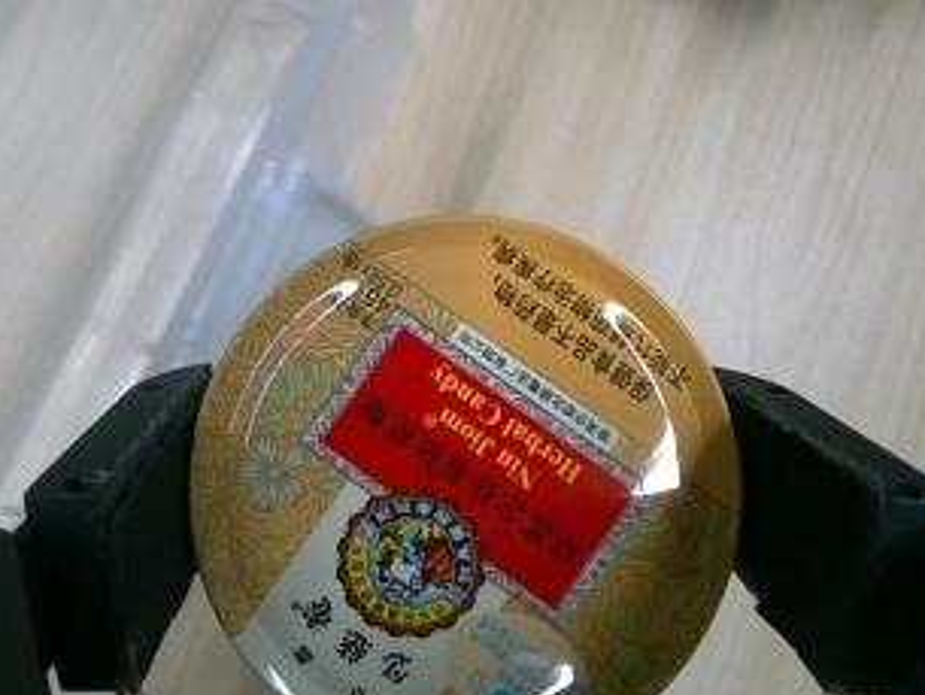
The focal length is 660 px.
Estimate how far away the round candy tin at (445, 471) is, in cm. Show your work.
Actual span ≈ 6.6 cm
Opposite edges: (195, 471), (735, 471)
Apparent span = 735 - 195 = 540 px
Depth = focal length × actual span / apparent span = 660 × 6.6 / 540 = 8.1 cm
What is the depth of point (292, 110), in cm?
25.2
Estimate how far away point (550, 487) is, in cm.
7.8
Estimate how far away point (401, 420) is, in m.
0.08
